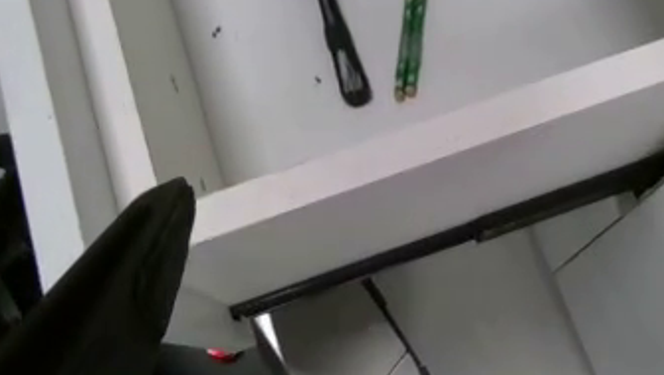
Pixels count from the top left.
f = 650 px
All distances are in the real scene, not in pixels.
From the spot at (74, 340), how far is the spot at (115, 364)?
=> 0.7 cm.
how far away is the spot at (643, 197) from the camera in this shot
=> 39.0 cm.
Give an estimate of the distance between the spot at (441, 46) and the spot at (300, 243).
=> 18.8 cm.
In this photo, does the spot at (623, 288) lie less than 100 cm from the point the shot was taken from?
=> Yes.
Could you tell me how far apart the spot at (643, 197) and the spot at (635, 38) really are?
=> 10.4 cm.
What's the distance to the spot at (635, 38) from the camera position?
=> 40.5 cm.
